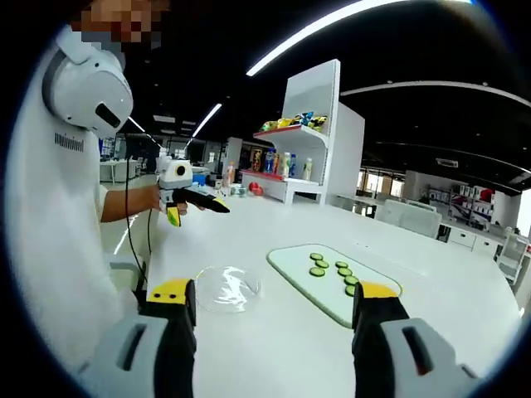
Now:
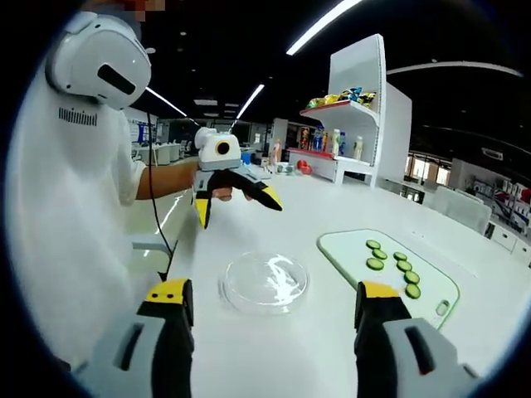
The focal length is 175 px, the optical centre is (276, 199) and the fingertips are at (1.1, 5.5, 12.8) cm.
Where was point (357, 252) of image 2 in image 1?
[301, 263]
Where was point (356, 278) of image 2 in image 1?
[301, 284]
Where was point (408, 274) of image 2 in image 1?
[348, 278]
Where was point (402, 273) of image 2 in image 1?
[342, 277]
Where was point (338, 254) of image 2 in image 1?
[285, 266]
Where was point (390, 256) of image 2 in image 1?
[332, 265]
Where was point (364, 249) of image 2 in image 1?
[308, 261]
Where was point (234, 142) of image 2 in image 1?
[189, 166]
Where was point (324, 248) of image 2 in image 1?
[273, 261]
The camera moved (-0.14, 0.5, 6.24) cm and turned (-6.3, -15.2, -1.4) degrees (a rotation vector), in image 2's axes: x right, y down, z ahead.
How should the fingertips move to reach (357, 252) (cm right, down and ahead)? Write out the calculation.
In image 1: (301, 263)
Lens distortion: too large to triangulate
Depth by eye ~ 28.9 cm
Right of the camera ~ 14.9 cm
Down from the camera ~ 9.8 cm
Offset = (right, down, depth) - fingertips = (14.9, 9.8, 28.9) - (1.1, 5.5, 12.8) = (13.8, 4.3, 16.1) cm
Between the fingers? no
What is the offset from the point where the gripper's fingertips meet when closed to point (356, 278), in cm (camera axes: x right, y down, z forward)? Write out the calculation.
In image 1: (301, 284)
Lens distortion: too large to triangulate
Depth by eye ~ 21.9 cm
Right of the camera ~ 11.7 cm
Down from the camera ~ 11.5 cm
Offset = (right, down, depth) - fingertips = (11.7, 11.5, 21.9) - (1.1, 5.5, 12.8) = (10.6, 6.0, 9.1) cm
Between the fingers? no
